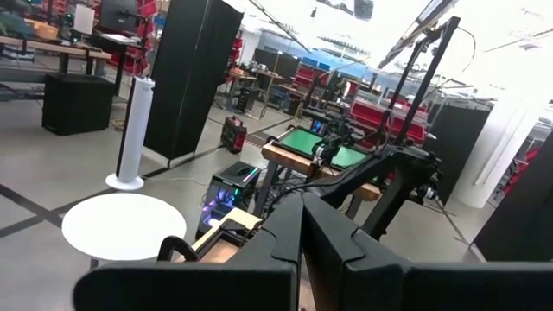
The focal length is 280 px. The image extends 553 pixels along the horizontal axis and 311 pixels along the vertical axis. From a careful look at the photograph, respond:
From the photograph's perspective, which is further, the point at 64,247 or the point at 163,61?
the point at 163,61

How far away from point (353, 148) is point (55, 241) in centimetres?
230.6

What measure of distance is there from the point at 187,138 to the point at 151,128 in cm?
40.4

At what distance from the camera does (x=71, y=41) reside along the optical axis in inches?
125.57

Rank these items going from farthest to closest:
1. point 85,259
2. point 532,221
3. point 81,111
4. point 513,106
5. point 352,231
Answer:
point 513,106 → point 81,111 → point 532,221 → point 85,259 → point 352,231

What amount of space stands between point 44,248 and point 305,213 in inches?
81.66

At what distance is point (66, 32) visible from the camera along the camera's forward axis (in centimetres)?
324.7

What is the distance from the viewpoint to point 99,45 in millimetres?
3599

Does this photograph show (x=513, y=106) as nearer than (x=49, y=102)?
No

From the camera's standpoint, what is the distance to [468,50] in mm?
4510

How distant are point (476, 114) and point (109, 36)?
18.091 ft

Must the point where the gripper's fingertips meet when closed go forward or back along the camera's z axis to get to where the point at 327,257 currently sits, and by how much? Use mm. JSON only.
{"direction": "back", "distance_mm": 38}

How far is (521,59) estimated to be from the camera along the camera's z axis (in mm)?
4270

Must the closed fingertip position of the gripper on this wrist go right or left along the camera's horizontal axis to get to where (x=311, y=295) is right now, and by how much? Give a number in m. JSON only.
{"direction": "right", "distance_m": 0.071}

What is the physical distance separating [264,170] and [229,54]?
1747mm

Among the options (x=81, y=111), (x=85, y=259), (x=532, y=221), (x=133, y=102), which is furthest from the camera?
(x=81, y=111)

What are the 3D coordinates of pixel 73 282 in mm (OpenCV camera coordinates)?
(-1071, 650, 1451)

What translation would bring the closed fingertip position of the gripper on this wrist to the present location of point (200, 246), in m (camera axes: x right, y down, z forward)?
(-0.204, 0.200, 0.581)

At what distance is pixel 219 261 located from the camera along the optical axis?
691 mm

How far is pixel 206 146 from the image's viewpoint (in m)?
4.00

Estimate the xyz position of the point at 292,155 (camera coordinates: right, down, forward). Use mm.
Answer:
(93, -14, 1844)

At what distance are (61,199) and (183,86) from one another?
1519 mm

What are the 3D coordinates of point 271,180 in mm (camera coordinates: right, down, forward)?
(-45, 158, 1933)

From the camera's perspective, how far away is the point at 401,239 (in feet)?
10.60

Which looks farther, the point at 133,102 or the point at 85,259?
the point at 133,102

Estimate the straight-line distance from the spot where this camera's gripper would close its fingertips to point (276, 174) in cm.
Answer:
182.1

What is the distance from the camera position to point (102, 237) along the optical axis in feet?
3.00
